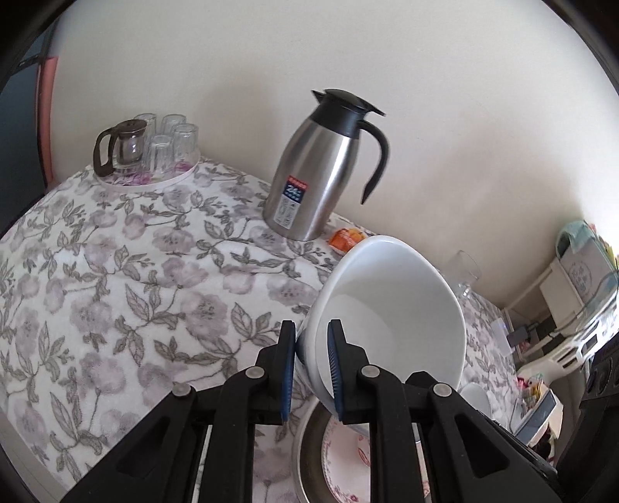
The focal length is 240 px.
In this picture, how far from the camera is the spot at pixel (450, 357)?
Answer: roughly 131 millimetres
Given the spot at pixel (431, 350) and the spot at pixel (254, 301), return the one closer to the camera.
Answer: the spot at pixel (431, 350)
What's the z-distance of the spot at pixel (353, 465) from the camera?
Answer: roughly 194 millimetres
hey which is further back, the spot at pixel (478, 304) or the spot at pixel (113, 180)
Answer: the spot at pixel (478, 304)
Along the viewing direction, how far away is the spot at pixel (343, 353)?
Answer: roughly 92 millimetres
